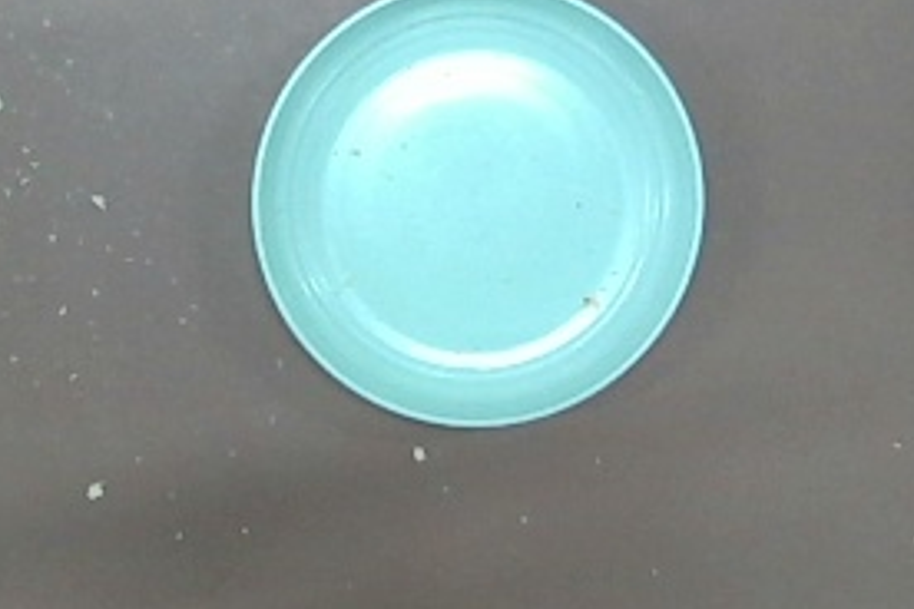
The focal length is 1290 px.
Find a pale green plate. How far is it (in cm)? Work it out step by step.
Pixel: (478, 170)
Edges: (319, 44), (635, 360)
Size in the image = sqrt((635 - 319)^2 + (360 - 44)^2) = 447 px
True size: about 19.8 cm
Distance from the camera = focal length * true size / size in the image = 1290 * 19.8 / 447 = 57.1 cm
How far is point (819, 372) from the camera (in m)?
0.59
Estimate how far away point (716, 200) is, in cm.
58.4
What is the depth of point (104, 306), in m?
0.59
